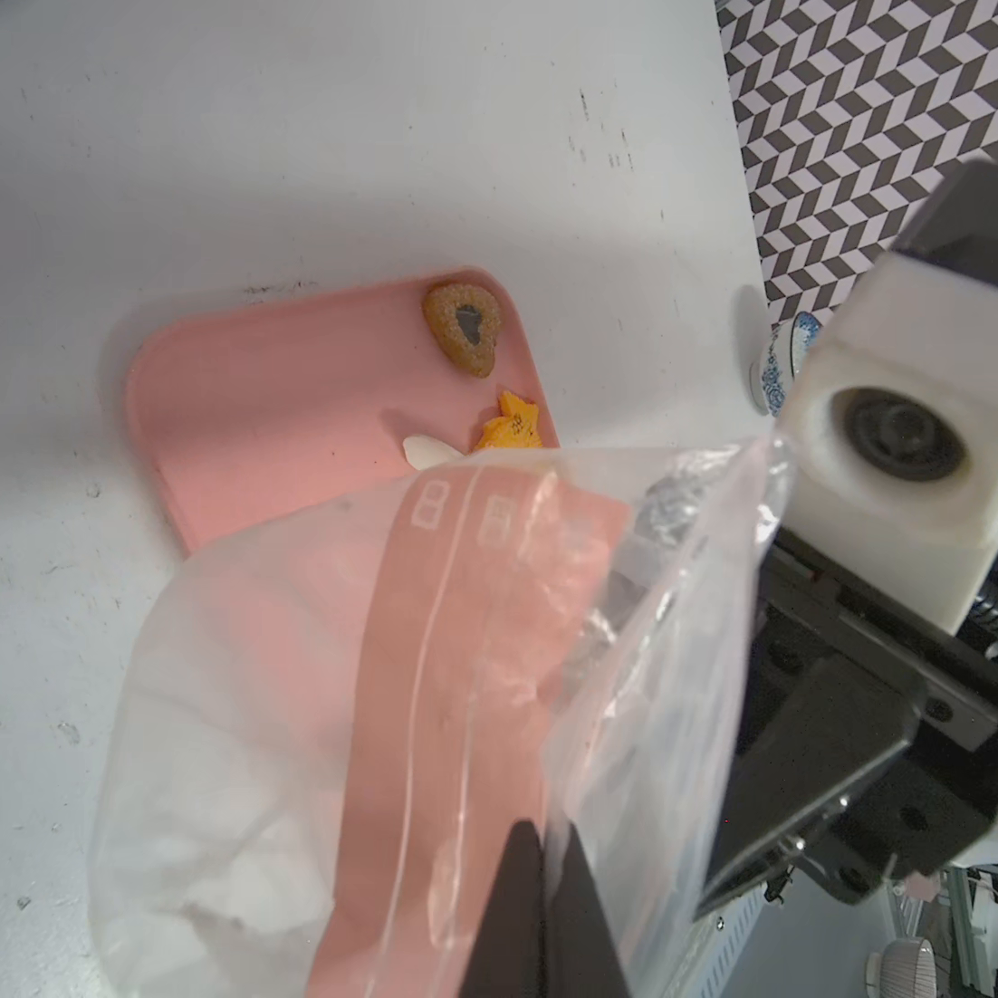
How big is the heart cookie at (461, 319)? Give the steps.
Real size ≈ 4.8 cm
Edge pixels: (452, 363), (469, 282)
Size in the image = √((469 − 452)² + (363 − 282)²) = 83 px
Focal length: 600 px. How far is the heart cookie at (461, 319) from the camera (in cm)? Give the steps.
Distance = focal length × real size ÷ size in the image = 600 × 4.8 ÷ 83 = 34.7 cm
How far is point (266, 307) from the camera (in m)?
0.28
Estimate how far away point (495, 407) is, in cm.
37.9
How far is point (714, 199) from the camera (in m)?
0.67
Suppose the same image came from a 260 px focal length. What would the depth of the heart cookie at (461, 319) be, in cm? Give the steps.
Distance = focal length × real size ÷ size in the image = 260 × 4.8 ÷ 83 = 15.0 cm
